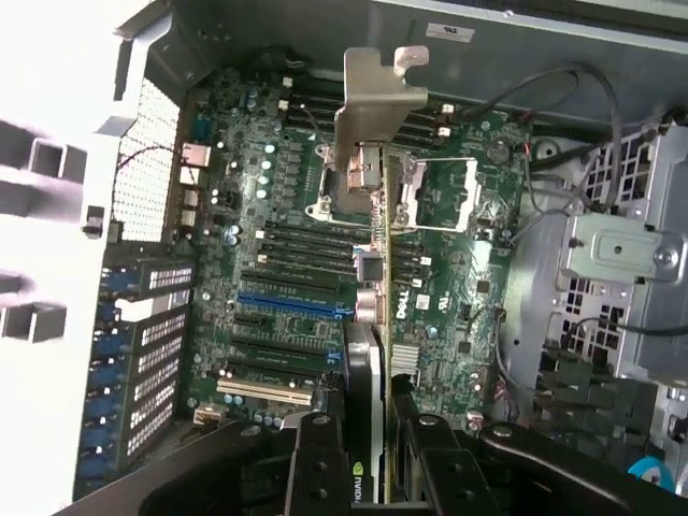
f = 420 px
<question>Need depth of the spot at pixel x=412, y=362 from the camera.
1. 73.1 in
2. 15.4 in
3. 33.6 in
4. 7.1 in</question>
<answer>2</answer>
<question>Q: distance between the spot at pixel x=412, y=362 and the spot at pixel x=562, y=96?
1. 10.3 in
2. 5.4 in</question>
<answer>1</answer>
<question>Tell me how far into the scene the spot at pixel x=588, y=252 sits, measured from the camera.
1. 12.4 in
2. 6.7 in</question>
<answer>1</answer>
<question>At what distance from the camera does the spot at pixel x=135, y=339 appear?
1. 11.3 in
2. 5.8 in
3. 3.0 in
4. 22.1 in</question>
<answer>1</answer>
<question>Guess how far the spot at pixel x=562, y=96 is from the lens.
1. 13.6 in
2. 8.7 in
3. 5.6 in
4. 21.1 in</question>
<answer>1</answer>
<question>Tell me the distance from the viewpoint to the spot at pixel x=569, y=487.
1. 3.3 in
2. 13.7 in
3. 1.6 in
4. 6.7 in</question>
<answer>1</answer>
